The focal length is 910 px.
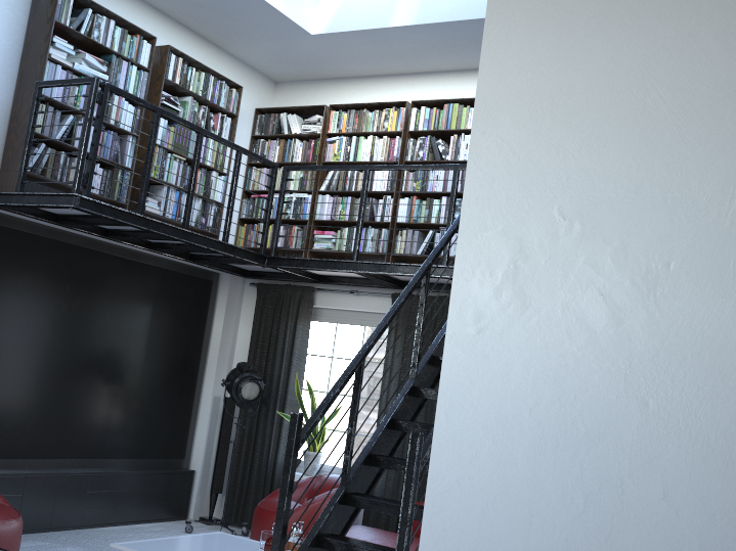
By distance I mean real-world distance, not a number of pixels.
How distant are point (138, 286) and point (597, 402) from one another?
240 inches

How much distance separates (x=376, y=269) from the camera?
24.5ft

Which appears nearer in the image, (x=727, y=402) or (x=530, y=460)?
(x=727, y=402)

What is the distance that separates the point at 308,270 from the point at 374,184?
101cm

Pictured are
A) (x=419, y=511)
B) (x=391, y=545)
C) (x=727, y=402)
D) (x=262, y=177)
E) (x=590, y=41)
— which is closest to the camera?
(x=727, y=402)

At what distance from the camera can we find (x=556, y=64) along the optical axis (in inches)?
117

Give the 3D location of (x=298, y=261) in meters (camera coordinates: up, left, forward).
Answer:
(0.12, 0.60, 7.87)

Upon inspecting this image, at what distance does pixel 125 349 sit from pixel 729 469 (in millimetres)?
6377

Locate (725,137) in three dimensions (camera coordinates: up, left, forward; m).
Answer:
(0.40, -1.05, 2.66)

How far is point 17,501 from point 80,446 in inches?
29.4

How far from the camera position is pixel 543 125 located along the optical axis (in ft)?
9.67

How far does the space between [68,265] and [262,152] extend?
2.47m

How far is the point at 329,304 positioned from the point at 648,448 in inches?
246

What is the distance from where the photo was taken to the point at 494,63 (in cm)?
307

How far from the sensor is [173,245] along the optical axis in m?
7.89

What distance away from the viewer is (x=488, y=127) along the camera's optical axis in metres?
3.04

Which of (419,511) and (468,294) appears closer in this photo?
(468,294)

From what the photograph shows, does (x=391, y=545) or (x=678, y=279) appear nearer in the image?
(x=678, y=279)

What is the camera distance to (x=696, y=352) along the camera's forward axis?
8.51 feet

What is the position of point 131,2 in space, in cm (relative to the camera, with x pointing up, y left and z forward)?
(233, 202, 772)

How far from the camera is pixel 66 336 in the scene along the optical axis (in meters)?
7.46

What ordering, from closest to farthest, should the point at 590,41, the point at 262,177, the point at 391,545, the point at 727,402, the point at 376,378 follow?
the point at 727,402 → the point at 590,41 → the point at 391,545 → the point at 376,378 → the point at 262,177

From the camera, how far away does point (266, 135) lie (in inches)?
359
